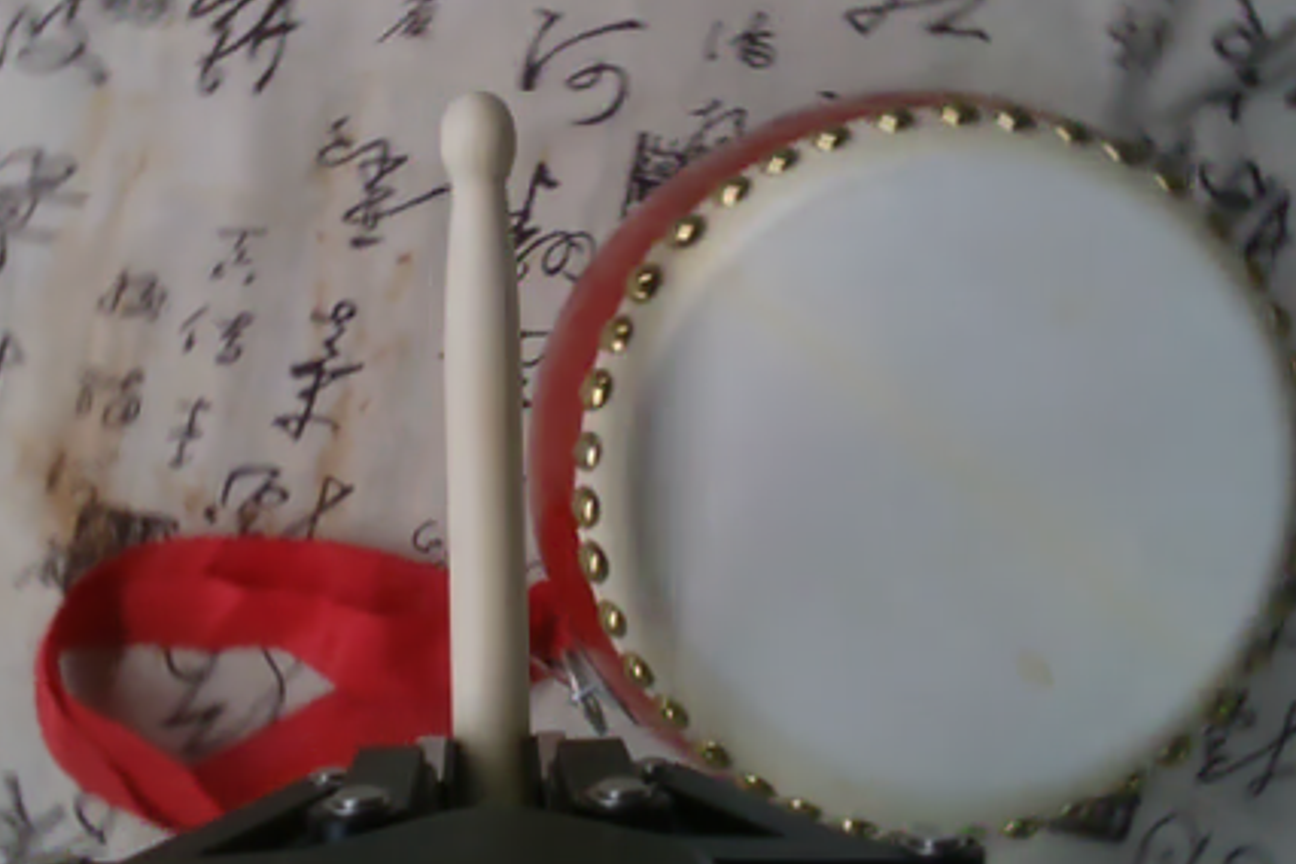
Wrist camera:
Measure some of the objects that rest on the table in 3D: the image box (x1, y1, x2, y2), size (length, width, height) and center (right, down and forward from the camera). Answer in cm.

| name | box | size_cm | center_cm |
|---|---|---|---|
| red ribbon | [37, 538, 450, 831] | [11.8, 7.7, 2.5] | [-11.6, 6.9, 39.6] |

